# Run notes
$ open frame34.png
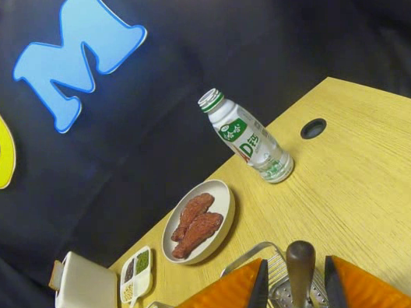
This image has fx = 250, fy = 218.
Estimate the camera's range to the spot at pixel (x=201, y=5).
That's 50.7 centimeters.
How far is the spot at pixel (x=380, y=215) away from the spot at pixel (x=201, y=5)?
approx 59.5 centimeters
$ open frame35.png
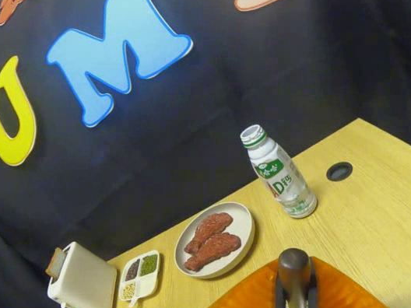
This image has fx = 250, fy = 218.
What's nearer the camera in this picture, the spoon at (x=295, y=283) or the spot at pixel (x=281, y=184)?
Going with the spoon at (x=295, y=283).
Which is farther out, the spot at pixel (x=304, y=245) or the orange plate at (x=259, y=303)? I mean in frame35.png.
The spot at pixel (x=304, y=245), it's more distant.
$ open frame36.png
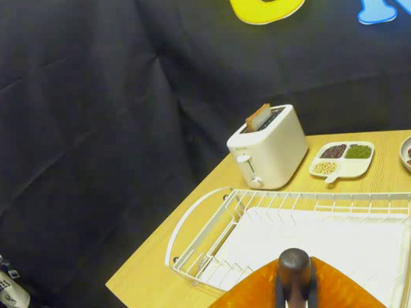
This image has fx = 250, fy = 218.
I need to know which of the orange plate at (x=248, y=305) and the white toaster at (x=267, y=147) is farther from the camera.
That would be the white toaster.
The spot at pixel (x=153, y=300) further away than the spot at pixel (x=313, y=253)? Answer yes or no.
Yes
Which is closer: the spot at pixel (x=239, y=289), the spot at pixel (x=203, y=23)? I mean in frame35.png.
I'd say the spot at pixel (x=239, y=289).
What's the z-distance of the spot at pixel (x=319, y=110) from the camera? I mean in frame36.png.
It's roughly 74.4 centimeters from the lens.
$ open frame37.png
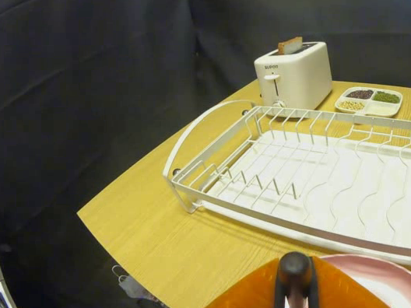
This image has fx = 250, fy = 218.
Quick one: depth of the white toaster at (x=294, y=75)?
The white toaster at (x=294, y=75) sits about 48.9 centimeters away.
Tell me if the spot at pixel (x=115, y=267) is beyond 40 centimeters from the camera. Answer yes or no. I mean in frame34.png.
Yes
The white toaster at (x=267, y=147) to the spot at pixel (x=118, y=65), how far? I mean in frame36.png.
I'd say 79.3 centimeters.
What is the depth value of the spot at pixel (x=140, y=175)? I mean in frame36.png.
Somewhere near 108.2 centimeters.
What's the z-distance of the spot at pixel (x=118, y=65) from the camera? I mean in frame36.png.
That's 98.7 centimeters.
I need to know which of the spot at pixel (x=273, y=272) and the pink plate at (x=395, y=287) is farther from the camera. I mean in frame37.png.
The pink plate at (x=395, y=287), I'd say.
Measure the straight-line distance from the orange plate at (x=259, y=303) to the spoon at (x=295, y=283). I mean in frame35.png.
Best guess: 1.9 centimeters.
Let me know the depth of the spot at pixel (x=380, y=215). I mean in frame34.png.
It's roughly 21.7 centimeters from the lens.
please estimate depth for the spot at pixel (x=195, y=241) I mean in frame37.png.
The spot at pixel (x=195, y=241) sits about 34.5 centimeters away.
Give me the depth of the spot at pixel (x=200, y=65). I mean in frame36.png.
About 95.2 centimeters from the camera.
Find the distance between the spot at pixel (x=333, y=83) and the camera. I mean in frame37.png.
70.2 centimeters from the camera.
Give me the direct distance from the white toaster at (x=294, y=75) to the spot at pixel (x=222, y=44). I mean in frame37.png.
Straight line: 56.9 centimeters.
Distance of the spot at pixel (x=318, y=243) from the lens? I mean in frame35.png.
Its depth is about 33.1 centimeters.
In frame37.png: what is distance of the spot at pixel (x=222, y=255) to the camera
Somewhere near 30.6 centimeters.
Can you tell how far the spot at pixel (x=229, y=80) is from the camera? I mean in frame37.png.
The spot at pixel (x=229, y=80) sits about 102.5 centimeters away.
